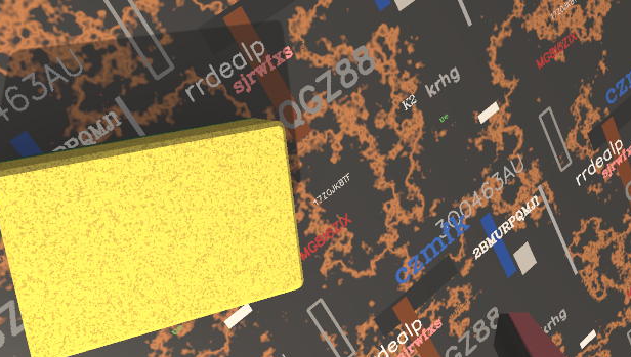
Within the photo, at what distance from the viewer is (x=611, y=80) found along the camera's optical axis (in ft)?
1.309

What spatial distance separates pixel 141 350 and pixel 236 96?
12.3cm

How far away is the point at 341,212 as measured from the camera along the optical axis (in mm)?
323

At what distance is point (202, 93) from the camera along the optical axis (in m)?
0.281

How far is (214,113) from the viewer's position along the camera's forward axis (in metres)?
0.285

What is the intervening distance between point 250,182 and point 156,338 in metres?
0.089

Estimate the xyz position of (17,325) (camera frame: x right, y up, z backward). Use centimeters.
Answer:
(-12.4, -6.1, -25.7)

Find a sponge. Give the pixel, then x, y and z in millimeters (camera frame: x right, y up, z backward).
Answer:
[146,231], at (-65, -21, -243)

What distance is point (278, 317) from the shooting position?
1.031 feet

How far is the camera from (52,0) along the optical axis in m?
0.248

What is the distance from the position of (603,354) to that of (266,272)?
0.278 meters

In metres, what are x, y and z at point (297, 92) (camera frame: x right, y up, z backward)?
(-0.009, 0.040, -0.303)

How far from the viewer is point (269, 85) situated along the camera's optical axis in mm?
296

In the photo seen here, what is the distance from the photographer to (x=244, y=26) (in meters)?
0.287

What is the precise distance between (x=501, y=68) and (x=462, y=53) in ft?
0.092
